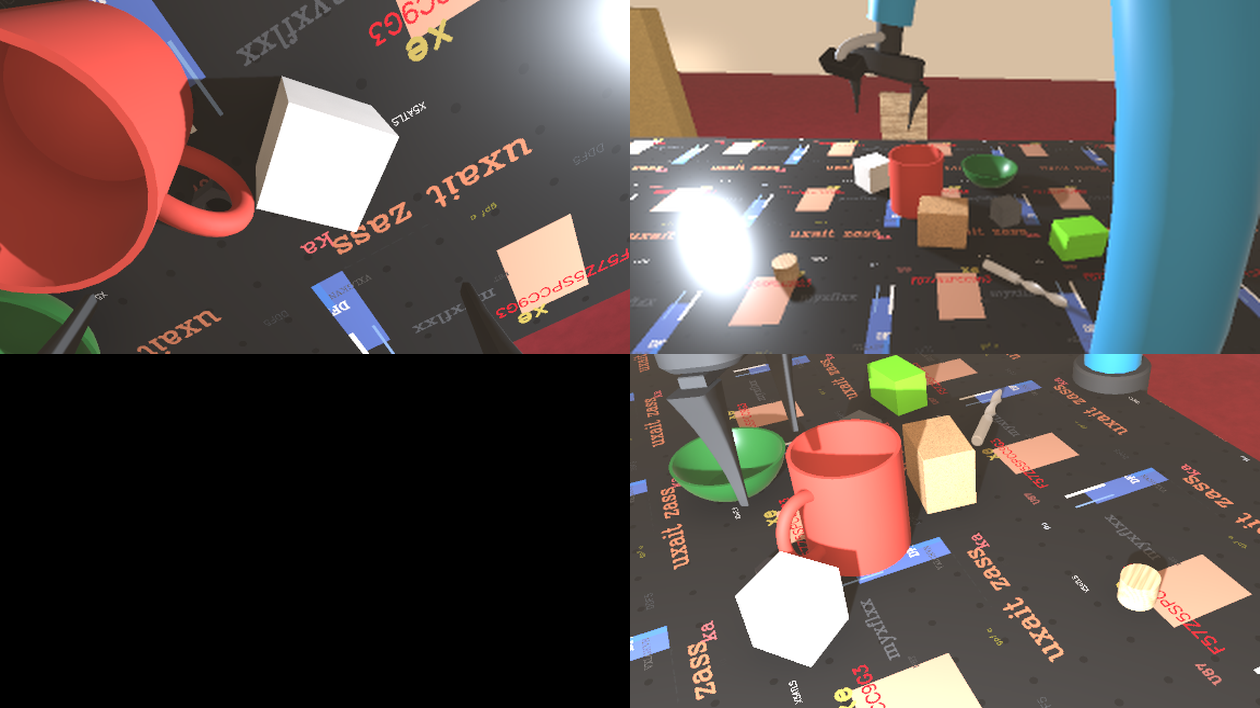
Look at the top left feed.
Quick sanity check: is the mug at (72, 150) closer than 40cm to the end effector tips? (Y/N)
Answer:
Y
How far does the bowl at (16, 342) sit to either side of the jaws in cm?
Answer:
Just about 18.0cm left.
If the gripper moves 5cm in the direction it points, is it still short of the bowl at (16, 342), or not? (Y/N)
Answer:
Y
